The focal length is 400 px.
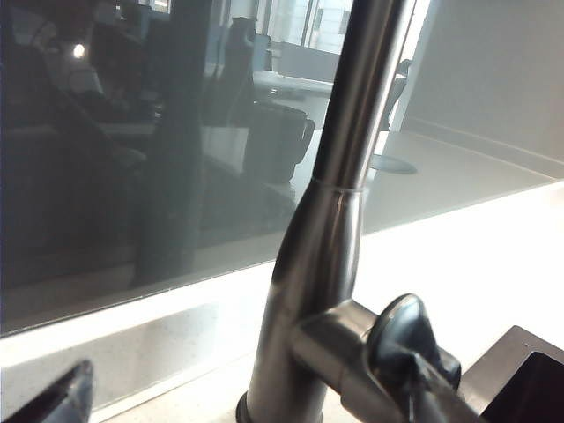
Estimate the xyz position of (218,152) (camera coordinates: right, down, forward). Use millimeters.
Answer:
(-41, -34, 230)

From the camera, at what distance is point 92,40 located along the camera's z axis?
0.554 ft

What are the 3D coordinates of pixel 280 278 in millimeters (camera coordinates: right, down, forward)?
(-4, 31, 186)

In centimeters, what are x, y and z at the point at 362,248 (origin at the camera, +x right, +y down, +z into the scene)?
(6.4, 3.2, 35.1)

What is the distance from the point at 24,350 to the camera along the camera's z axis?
0.18m

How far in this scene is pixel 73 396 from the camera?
8.7cm

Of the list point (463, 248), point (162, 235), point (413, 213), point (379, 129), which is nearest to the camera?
point (379, 129)

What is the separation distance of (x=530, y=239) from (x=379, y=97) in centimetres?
57.7

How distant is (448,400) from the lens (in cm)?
8.1

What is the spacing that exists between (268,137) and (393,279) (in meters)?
0.22

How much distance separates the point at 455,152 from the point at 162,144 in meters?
0.34

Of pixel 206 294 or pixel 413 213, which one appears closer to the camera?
pixel 206 294

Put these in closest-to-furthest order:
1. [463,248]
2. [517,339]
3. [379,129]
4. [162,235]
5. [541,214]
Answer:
[379,129]
[162,235]
[517,339]
[463,248]
[541,214]

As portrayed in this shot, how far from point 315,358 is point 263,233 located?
12.0 cm

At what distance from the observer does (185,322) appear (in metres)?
0.23

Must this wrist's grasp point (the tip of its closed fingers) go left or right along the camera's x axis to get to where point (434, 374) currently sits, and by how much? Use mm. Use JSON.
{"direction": "right", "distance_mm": 41}

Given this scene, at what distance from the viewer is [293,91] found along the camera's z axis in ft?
0.82

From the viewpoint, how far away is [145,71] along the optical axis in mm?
187

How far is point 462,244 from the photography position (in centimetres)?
50.9

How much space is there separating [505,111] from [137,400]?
0.50 m

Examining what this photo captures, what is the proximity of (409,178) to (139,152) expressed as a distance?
27.3 centimetres

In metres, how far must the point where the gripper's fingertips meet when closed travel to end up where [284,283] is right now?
0.09

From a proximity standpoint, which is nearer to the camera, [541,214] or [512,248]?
[512,248]

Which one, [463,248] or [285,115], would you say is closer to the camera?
[285,115]

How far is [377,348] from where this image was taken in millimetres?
92

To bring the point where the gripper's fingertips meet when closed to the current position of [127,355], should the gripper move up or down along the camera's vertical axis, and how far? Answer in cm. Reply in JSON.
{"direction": "down", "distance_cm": 3.6}

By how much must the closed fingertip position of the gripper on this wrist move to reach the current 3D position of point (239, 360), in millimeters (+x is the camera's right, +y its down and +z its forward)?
(-23, 59, 166)
